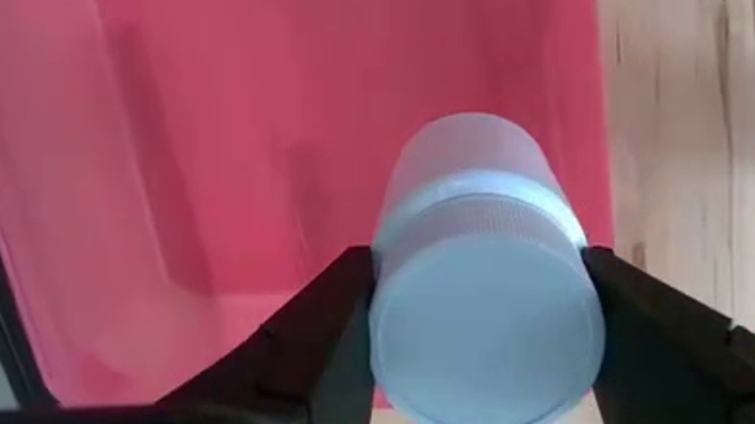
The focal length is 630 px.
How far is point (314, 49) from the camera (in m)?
0.233
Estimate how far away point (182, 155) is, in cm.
25.0
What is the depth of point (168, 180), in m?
0.253
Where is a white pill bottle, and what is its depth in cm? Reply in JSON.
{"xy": [478, 234], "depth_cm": 8.6}
